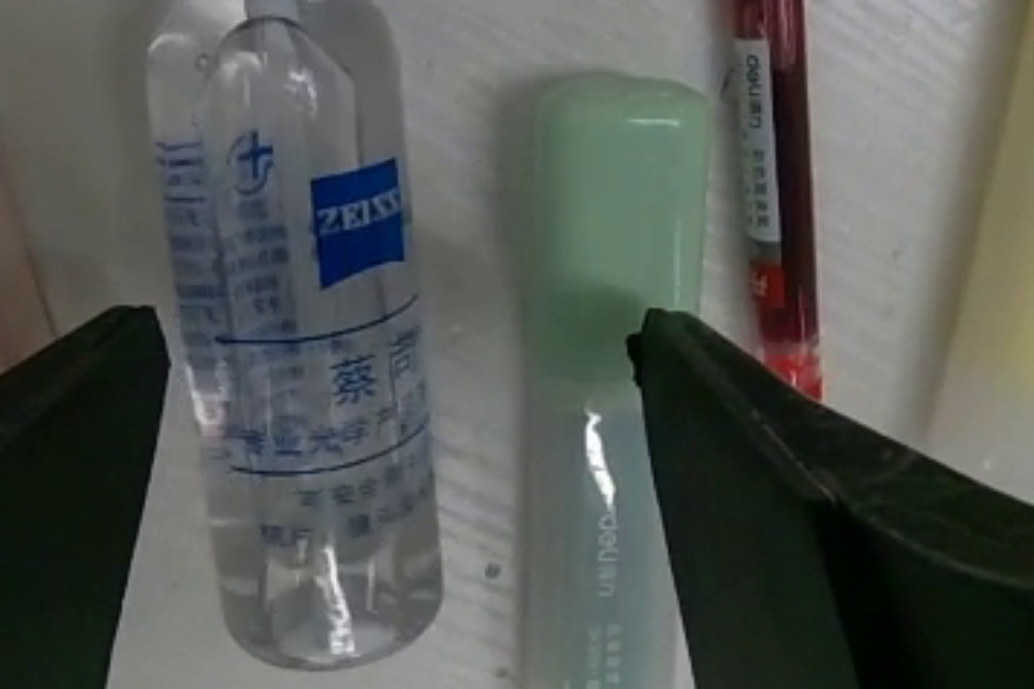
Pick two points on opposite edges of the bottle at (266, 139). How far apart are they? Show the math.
Physical span ≈ 3.1 cm
Opposite edges: (156, 150), (402, 127)
Span in pixels = sqrt((402 - 156)^2 + (150 - 127)^2) = 247 px
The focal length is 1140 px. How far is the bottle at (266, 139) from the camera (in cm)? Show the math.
Distance from the camera = focal length * physical span / span in pixels = 1140 * 3.1 / 247 = 14.3 cm
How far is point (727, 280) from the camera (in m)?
0.172
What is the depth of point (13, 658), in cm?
9.8
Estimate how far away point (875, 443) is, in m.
0.097
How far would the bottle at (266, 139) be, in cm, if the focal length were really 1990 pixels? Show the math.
Distance from the camera = focal length * physical span / span in pixels = 1990 * 3.1 / 247 = 25.0 cm
